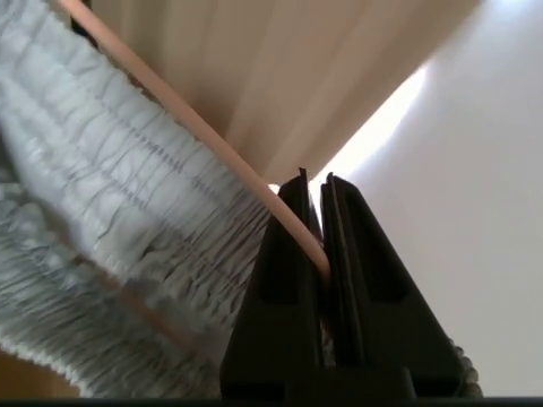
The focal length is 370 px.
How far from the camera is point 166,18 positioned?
66.2cm

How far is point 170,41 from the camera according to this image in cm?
71.3

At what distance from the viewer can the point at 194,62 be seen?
77.0 cm

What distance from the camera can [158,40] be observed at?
0.703m

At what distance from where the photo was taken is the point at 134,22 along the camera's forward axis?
656 millimetres

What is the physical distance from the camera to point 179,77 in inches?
31.67

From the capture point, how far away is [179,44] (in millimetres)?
722
